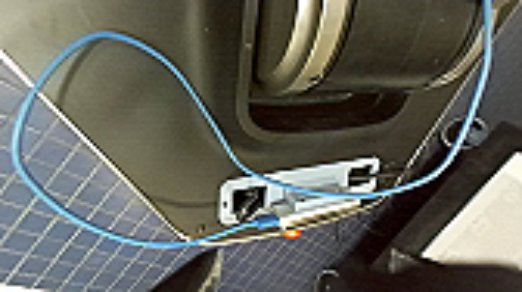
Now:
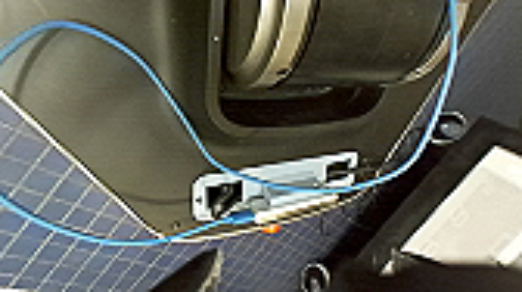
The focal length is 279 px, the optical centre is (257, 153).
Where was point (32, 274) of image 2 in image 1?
[54, 275]
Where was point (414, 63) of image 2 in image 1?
[442, 69]
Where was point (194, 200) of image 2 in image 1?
[220, 203]
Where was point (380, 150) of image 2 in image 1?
[402, 156]
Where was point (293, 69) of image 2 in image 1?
[324, 76]
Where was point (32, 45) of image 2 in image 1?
[76, 55]
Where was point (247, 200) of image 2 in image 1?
[270, 204]
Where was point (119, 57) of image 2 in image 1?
[156, 66]
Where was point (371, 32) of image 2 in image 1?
[402, 39]
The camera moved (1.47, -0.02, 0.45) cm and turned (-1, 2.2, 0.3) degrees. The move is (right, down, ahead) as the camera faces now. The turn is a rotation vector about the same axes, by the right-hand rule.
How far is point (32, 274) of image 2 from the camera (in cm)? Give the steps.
In image 1: (54, 275)
Lens distortion: small
Without the rotation = (54, 275) rotated by (1, -2.2, -0.3) degrees = (39, 274)
Parallax in x = 39 − 32 = 7 px, too small to triangulate
Depth by eye ≈ 60.0 cm
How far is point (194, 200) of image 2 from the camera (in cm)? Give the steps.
In image 1: (220, 203)
Lens distortion: small
Without the rotation = (220, 203) rotated by (1, -2.2, -0.3) degrees = (209, 198)
Parallax in x = 209 − 194 = 15 px
Pixels from centre = 209 − 257 = -48 px
Depth = (focal length × move right − pixels from centre × move ahead) / parallax = (279 × 1.47 − (-48) × 0.45) / 15 = (410.13 − (-21.6)) / 15 = 431.73 / 15 = 28.8 cm
